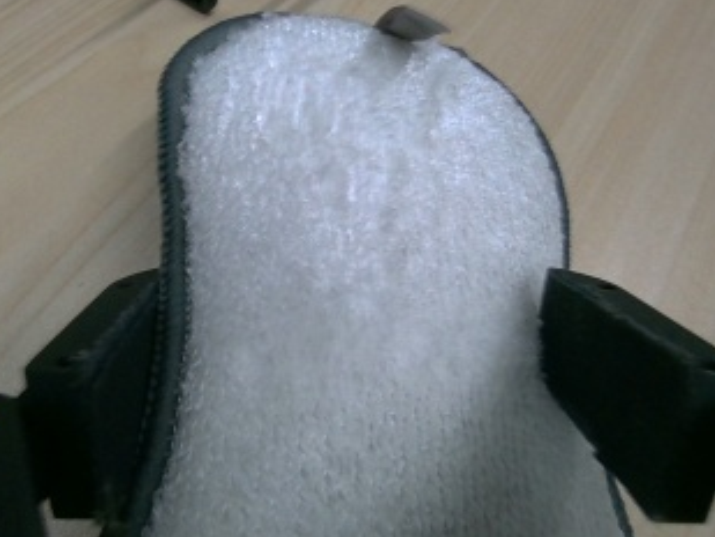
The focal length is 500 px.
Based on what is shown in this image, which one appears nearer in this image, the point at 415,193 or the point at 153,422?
the point at 153,422

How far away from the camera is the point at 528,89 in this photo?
153mm

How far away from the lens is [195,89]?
0.102 metres

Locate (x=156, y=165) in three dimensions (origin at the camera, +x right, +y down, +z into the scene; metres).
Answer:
(-0.050, -0.025, 0.120)

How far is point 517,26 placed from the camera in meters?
0.164

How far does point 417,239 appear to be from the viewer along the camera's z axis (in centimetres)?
9.9

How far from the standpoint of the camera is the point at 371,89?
0.376 feet

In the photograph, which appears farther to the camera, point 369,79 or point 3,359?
point 369,79

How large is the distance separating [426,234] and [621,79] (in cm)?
10.5

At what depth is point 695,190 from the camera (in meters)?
0.148

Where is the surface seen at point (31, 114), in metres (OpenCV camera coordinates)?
(-0.082, -0.039, 0.119)

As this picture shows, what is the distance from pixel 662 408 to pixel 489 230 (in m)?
0.045

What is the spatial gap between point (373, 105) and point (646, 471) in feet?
0.274

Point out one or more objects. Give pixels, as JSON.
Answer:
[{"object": "white fleecy insole", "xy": [366, 278]}]

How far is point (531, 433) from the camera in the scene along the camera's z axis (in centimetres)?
9.1

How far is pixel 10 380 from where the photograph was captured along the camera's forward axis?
3.72 inches

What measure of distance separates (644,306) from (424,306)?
0.035 metres

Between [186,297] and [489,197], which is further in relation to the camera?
[489,197]
